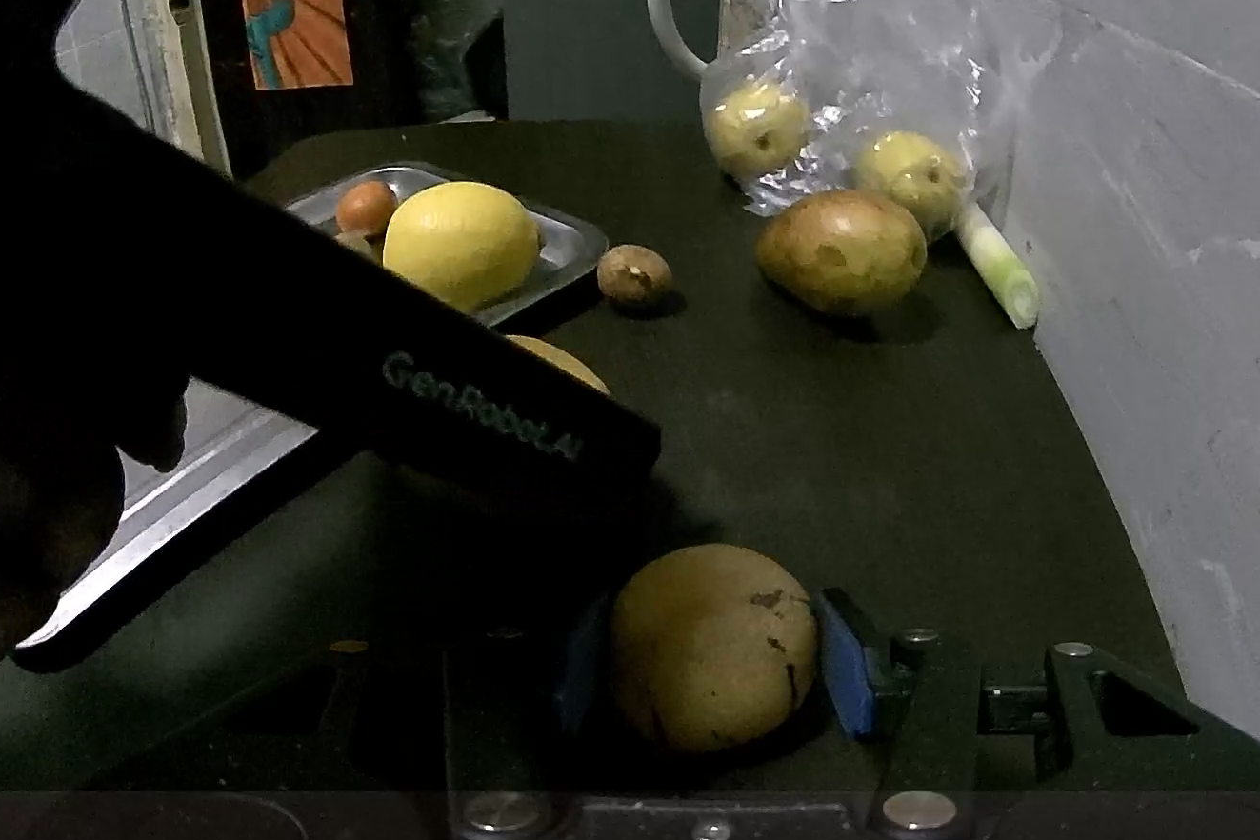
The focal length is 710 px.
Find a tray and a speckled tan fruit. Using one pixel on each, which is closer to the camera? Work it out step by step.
Tray: at (235, 437), depth ≈ 22.3 cm
Speckled tan fruit: at (711, 631), depth ≈ 12.4 cm
Comparison: 12.4 < 22.3
Closer: speckled tan fruit
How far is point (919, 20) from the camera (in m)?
0.294
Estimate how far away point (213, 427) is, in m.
0.226
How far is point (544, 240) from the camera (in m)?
0.320
